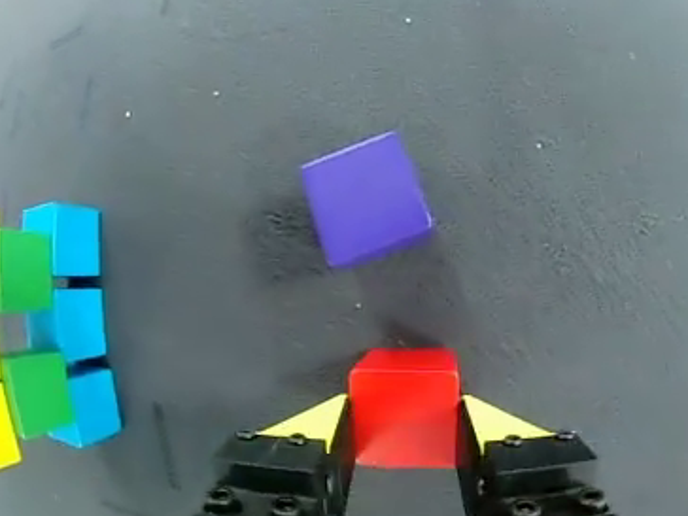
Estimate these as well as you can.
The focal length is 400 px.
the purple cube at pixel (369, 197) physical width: 1.2 inches.
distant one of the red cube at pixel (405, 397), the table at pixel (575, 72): The table.
